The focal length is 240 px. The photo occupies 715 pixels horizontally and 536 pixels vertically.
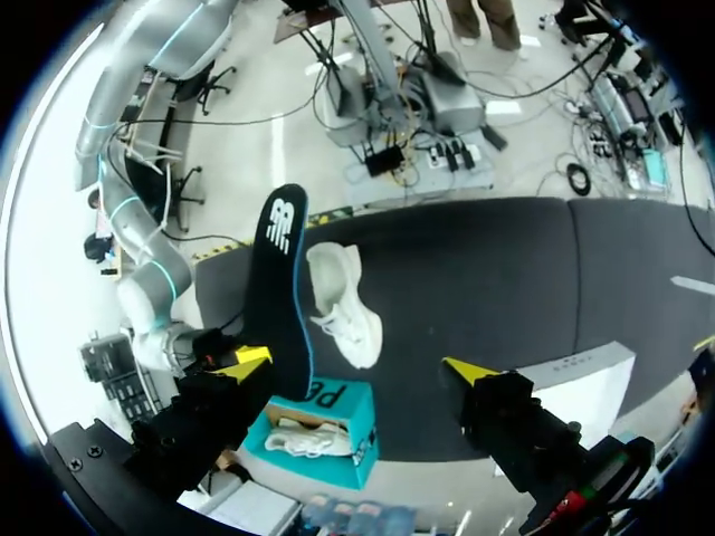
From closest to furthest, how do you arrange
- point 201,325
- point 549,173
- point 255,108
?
point 549,173
point 255,108
point 201,325

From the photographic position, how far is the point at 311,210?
1425 millimetres

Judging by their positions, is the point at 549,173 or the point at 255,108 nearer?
the point at 549,173

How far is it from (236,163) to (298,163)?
2.262 ft

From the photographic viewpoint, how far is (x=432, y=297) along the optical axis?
485 millimetres

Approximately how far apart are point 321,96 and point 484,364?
5.958 ft

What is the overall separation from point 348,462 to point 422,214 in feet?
2.318

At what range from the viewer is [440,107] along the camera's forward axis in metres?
0.809

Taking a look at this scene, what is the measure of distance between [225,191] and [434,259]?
190.5 cm

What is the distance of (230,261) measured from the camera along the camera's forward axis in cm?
68.3

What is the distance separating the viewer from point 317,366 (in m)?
0.594

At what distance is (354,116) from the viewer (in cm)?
93.0

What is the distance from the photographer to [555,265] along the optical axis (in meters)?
0.383

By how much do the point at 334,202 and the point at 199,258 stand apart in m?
1.467

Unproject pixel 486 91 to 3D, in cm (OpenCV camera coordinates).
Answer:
(79.6, -113.7, 96.7)

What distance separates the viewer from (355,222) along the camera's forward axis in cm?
53.1

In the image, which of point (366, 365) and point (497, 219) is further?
point (366, 365)

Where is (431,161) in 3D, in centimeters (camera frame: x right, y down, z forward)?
(36.3, -55.6, 103.1)

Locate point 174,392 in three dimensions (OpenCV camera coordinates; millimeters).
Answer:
(-2447, 1583, 2134)

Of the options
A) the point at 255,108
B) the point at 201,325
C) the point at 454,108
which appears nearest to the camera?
the point at 454,108

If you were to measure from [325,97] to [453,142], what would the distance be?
0.694 m

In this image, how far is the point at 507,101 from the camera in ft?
3.055

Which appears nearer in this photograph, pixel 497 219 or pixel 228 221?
pixel 497 219
